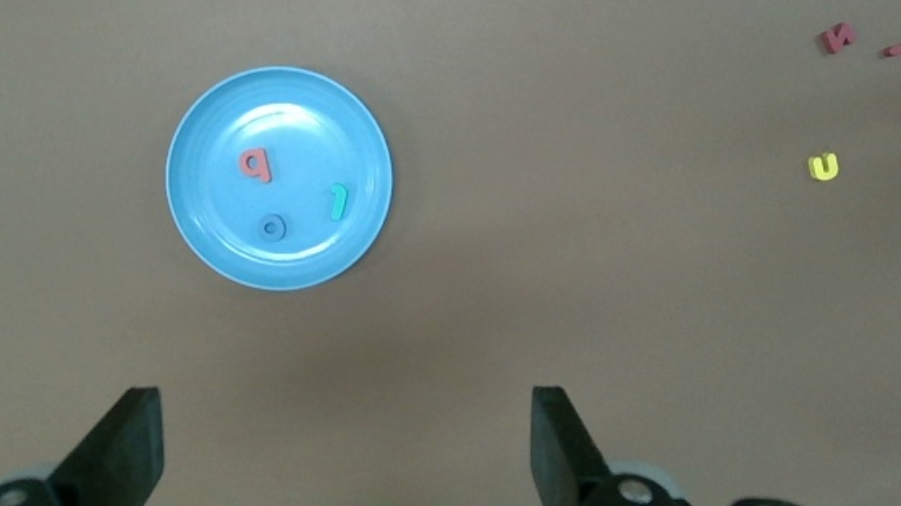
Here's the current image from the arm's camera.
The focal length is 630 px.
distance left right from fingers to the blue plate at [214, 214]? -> Left 147 mm.
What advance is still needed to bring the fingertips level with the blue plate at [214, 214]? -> Approx. 400 mm.
